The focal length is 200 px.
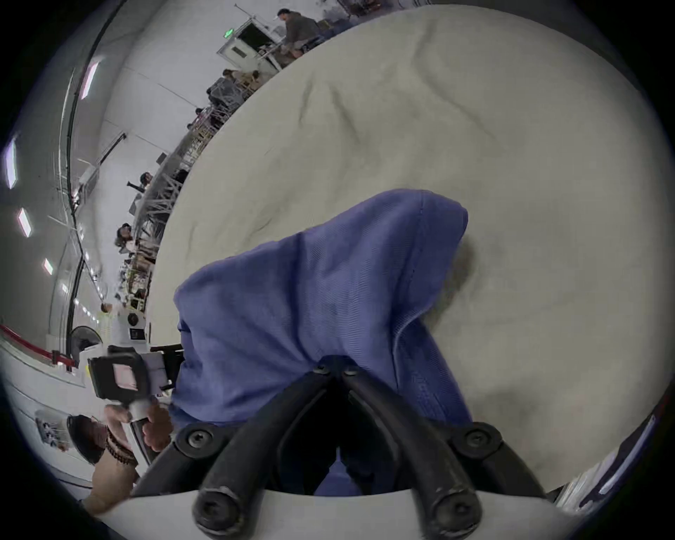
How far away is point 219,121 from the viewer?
140.86 inches

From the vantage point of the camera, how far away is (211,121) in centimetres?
338.6
